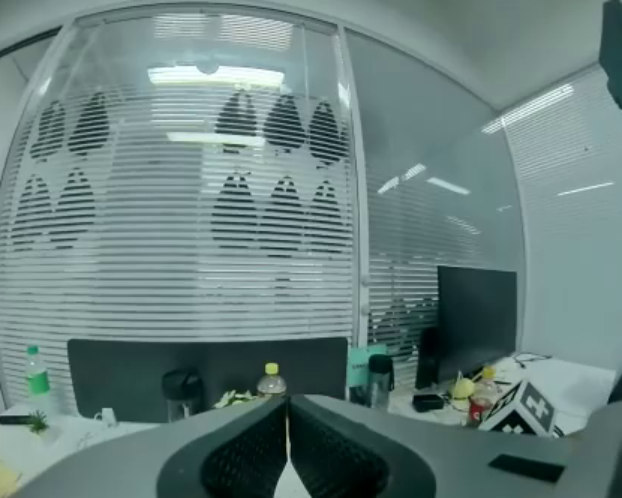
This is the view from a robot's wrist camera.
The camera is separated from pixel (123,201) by 53.2 cm.
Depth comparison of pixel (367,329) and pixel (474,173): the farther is pixel (474,173).
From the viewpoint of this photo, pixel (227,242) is 62.5 cm away.
